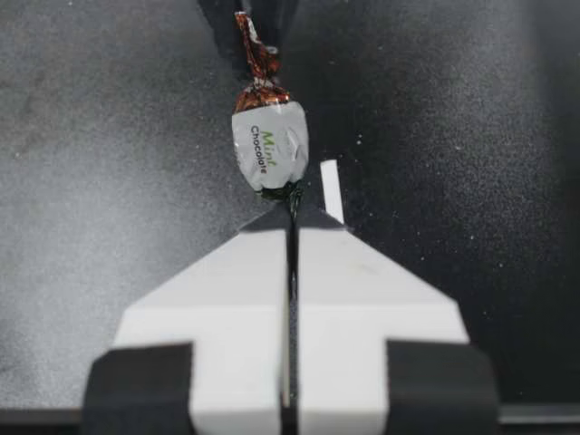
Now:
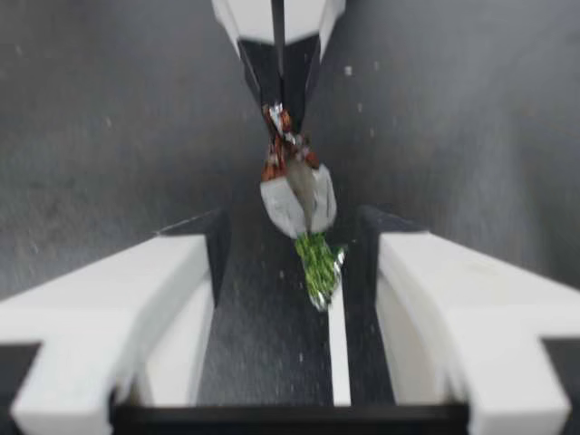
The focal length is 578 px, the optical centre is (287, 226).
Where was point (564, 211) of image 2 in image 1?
[571, 73]
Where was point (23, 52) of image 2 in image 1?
out of view
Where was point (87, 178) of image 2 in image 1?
[57, 72]
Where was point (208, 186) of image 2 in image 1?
[187, 70]
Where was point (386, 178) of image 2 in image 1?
[378, 48]
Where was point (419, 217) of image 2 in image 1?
[414, 90]
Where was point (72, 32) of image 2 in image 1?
out of view
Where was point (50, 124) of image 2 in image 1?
[6, 10]
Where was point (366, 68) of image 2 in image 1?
out of view
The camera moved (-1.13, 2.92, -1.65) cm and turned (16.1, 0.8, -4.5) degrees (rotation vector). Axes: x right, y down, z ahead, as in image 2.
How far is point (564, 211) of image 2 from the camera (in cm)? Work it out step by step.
Same point in image 1: (571, 73)
Lens distortion: small
Corrected for the turn = (571, 73) rotated by (-16.1, -0.8, 4.5) degrees = (558, 261)
Parallax in y = 261 − 211 = 50 px
Pixels from centre = 261 − 226 = 35 px
Depth = (focal length × move down − pixels from centre × move ahead) ÷ parallax = (578 × 2.92 − 35 × (-1.65)) ÷ 50 = (1687.76 − (-57.75)) ÷ 50 = 1745.51 ÷ 50 = 34.9 cm
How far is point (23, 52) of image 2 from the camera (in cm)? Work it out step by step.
Same point in image 1: out of view, so can't triangulate
Depth ≈ 48.7 cm
